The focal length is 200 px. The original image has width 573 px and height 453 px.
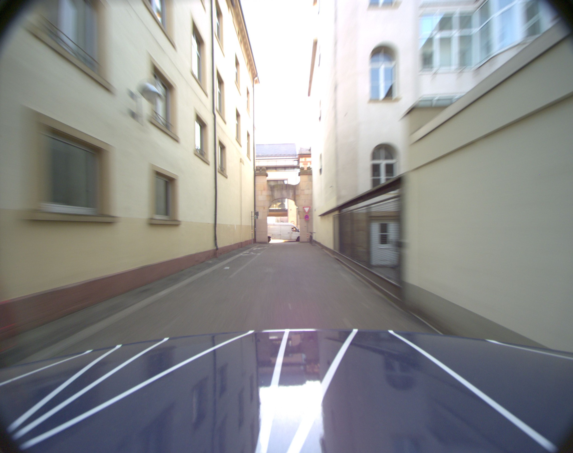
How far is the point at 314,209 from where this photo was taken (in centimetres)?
1909

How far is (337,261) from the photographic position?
8794mm

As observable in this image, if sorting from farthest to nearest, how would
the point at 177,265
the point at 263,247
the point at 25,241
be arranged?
the point at 263,247 > the point at 177,265 > the point at 25,241

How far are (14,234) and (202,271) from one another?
5.26 m

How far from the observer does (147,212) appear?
225 inches

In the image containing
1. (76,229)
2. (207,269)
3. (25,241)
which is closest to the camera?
(25,241)

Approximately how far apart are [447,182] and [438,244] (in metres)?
0.81

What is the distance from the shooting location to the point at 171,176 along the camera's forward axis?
6.85m

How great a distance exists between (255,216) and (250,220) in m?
0.78

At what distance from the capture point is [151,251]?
590 centimetres

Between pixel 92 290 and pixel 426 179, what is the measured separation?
6.45 metres

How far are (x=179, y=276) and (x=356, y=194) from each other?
24.8 feet

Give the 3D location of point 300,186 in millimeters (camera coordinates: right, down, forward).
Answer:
(1299, -4297, 20464)

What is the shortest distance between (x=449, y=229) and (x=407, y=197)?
1.06m

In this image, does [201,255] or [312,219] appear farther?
[312,219]

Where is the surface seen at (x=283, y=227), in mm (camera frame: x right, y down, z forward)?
(-456, -161, 25161)

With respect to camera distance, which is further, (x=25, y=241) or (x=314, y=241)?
(x=314, y=241)

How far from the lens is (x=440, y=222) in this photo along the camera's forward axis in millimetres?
2698

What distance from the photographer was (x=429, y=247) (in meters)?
2.91

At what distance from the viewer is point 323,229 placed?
43.2 feet

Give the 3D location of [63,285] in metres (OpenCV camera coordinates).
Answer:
(-4.01, 1.01, 3.60)

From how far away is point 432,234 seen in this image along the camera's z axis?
9.39 ft

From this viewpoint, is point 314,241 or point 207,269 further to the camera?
point 314,241
